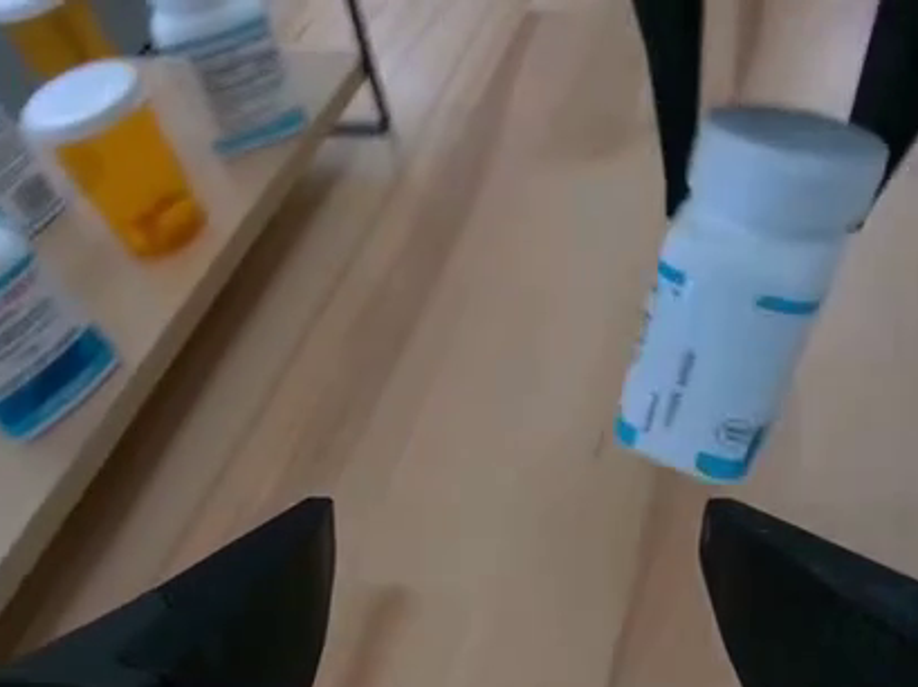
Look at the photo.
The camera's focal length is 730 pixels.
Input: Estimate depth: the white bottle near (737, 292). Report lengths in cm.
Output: It's 16.2cm away.
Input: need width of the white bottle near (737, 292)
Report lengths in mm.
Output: I'd estimate 37mm.
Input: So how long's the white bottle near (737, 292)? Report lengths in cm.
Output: around 9.1cm
